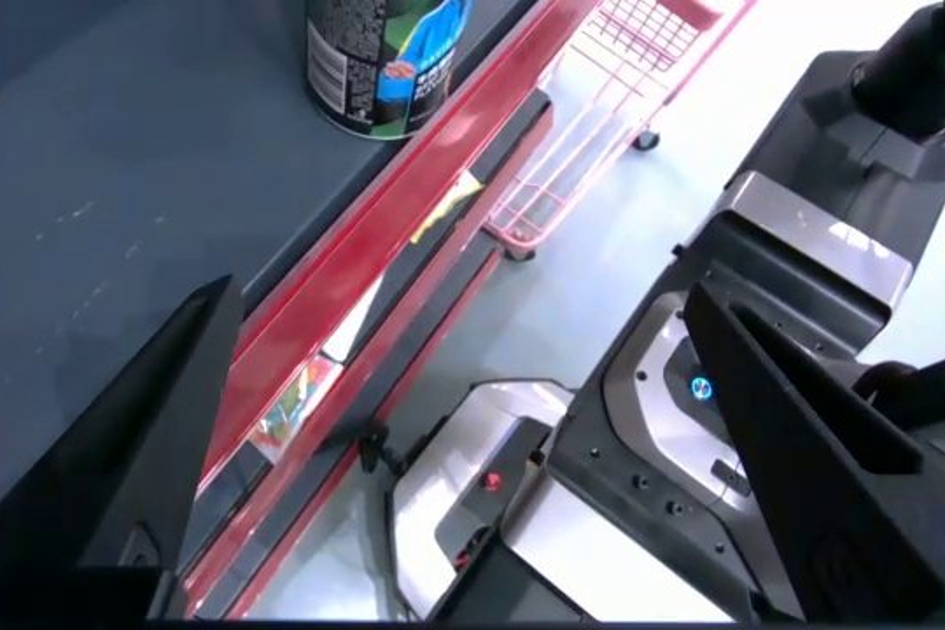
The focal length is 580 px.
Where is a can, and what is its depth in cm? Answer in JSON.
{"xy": [380, 41], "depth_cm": 21.0}
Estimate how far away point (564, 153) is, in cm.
144.8
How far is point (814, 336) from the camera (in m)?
0.427
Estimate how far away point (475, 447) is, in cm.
99.2
